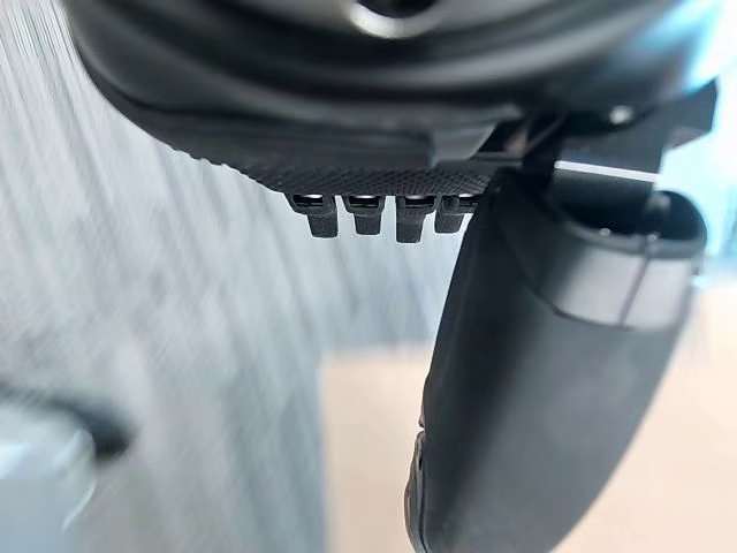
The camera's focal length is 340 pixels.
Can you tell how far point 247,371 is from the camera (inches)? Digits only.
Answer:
24.1
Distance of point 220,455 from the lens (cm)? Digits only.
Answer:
57.1
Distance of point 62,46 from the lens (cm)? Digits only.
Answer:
51.7
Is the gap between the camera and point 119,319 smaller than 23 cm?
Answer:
no
